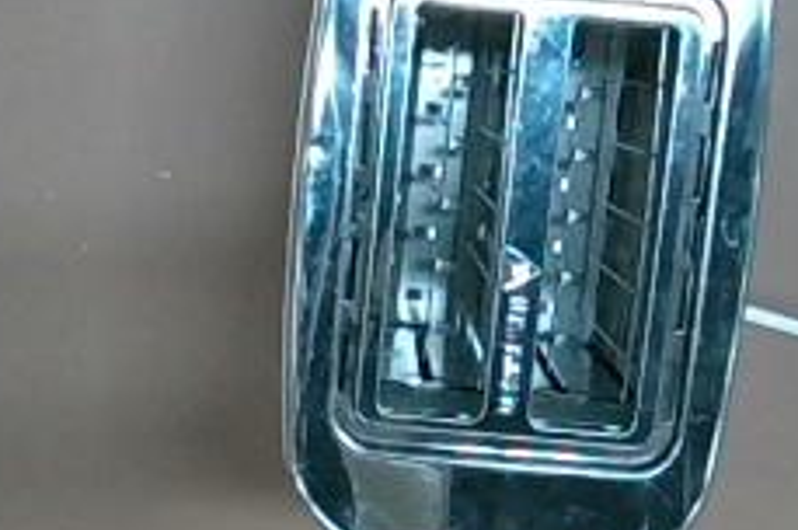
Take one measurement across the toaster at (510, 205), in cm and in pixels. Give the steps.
Actual size: about 15.6 cm
Opposite edges: (293, 184), (754, 229)
Size in the image = sqrt((754 - 293)^2 + (229 - 184)^2) = 463 px
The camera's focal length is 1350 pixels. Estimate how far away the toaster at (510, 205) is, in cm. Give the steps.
Distance = focal length * actual size / size in the image = 1350 * 15.6 / 463 = 45.5 cm
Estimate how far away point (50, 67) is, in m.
0.61
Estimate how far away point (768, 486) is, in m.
0.64
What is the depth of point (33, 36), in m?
0.61
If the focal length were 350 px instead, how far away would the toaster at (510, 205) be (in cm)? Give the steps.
Distance = focal length * actual size / size in the image = 350 * 15.6 / 463 = 11.8 cm
